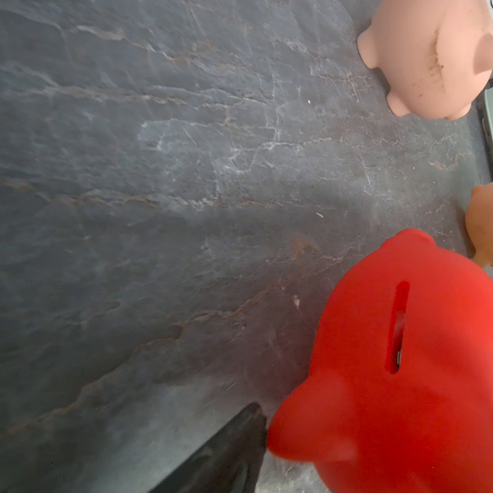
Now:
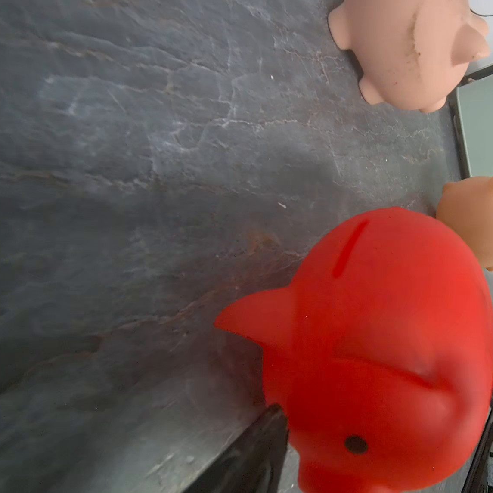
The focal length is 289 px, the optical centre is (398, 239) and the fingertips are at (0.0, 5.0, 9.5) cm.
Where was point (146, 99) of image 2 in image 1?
[211, 132]
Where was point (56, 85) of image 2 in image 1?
[148, 128]
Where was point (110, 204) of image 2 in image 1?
[186, 219]
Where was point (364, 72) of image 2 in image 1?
[391, 87]
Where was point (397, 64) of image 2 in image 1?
[422, 78]
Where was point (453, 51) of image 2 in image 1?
[475, 61]
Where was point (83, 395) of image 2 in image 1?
[170, 372]
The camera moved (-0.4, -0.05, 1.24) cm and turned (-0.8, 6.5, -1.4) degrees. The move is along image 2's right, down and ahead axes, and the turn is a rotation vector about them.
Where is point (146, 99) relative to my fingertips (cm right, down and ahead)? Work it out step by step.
Match in image 1: (211, 132)
Lens distortion: small
Without the rotation = (211, 132) rotated by (0.8, -6.5, 1.4) degrees = (162, 113)
Disparity in x = 162 - 146 = 16 px
Pixels from centre = 162 - 398 = -236 px
Depth = (focal length * move right - pixels from centre * move ahead) / disparity = (289 * (-0.4) - (-236) * 1.24) / 16 = (-115.6 - (-292.64)) / 16 = 177.04 / 16 = 11.1 cm
Right of the camera ≈ -9.7 cm
Down from the camera ≈ -5.0 cm
Offset = (right, down, depth) - fingertips = (-9.7, -5.0, 11.1) - (0.0, 5.0, 9.5) = (-9.7, -10.0, 1.6) cm
Would the fingertips close on that exact spot? no
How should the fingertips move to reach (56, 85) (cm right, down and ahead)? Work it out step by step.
Match in image 1: (148, 128)
Lens distortion: small
Without the rotation = (148, 128) rotated by (0.8, -6.5, 1.4) degrees = (86, 103)
Disparity in x = 86 - 56 = 30 px
Pixels from centre = 86 - 398 = -312 px
Depth = (focal length * move right - pixels from centre * move ahead) / disparity = (289 * (-0.4) - (-312) * 1.24) / 30 = (-115.6 - (-386.88)) / 30 = 271.28 / 30 = 9.0 cm
Right of the camera ≈ -10.7 cm
Down from the camera ≈ -4.5 cm
Offset = (right, down, depth) - fingertips = (-10.7, -4.5, 9.0) - (0.0, 5.0, 9.5) = (-10.7, -9.5, -0.5) cm
Would the fingertips close on that exact spot? no
